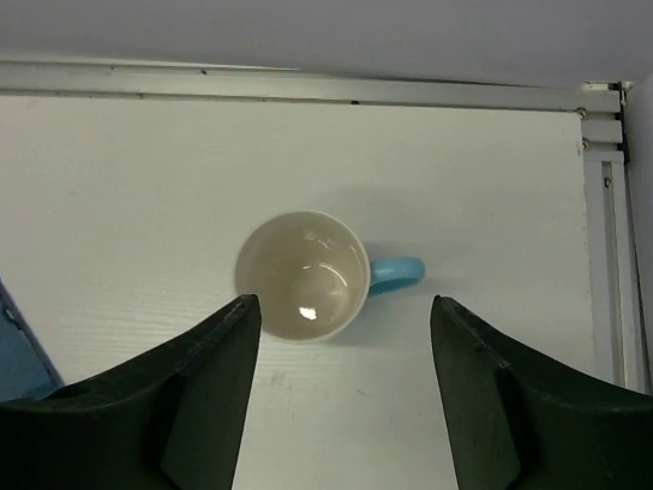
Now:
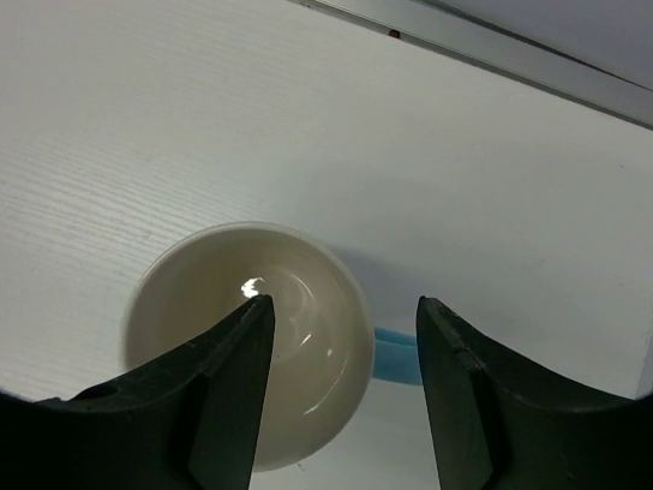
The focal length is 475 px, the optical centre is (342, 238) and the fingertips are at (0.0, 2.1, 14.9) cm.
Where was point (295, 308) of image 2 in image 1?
[333, 286]
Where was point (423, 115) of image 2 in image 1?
[387, 146]
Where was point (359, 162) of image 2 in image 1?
[354, 185]
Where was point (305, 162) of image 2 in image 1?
[318, 194]
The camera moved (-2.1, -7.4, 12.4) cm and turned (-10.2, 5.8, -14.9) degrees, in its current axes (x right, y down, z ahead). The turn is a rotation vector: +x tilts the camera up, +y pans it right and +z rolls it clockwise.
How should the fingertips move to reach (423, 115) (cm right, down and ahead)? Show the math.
In image 1: (387, 146)
Lens distortion: small
Corrected for the turn = (387, 146) rotated by (10.2, -5.8, 14.9) degrees = (375, 65)
Parallax in y = 65 − 115 = -50 px
Pixels from centre = 65 − 238 = -173 px
Depth = (focal length × move down − pixels from centre × move ahead) ÷ parallax = (475 × (-7.4) − (-173) × 12.4) ÷ (-50) = (-3515 − (-2145.2)) ÷ (-50) = -1369.8 ÷ (-50) = 27.4 cm
Right of the camera = (x − centre x) × depth ÷ focal length = (423 − 342) × 27.4 ÷ 475 = 4.7 cm
Down from the camera = (y − centre y) × depth ÷ focal length = (115 − 238) × 27.4 ÷ 475 = -7.1 cm
From the fingertips = (right, down, depth) − fingertips = (4.7, -7.1, 27.4) − (0.0, 2.1, 14.9) = (4.7, -9.2, 12.5) cm
Between the fingers? no
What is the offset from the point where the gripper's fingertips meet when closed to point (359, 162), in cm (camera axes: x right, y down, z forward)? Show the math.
In image 1: (354, 185)
Lens distortion: small
Corrected for the turn = (354, 185) rotated by (10.2, -5.8, 14.9) degrees = (331, 96)
Parallax in y = 96 − 162 = -66 px
Pixels from centre = 96 − 238 = -142 px
Depth = (focal length × move down − pixels from centre × move ahead) ÷ parallax = (475 × (-7.4) − (-142) × 12.4) ÷ (-66) = (-3515 − (-1760.8)) ÷ (-66) = -1754.2 ÷ (-66) = 26.6 cm
Right of the camera = (x − centre x) × depth ÷ focal length = (359 − 342) × 26.6 ÷ 475 = 1.0 cm
Down from the camera = (y − centre y) × depth ÷ focal length = (162 − 238) × 26.6 ÷ 475 = -4.3 cm
From the fingertips = (right, down, depth) − fingertips = (1.0, -4.3, 26.6) − (0.0, 2.1, 14.9) = (1.0, -6.4, 11.7) cm
Between the fingers? no
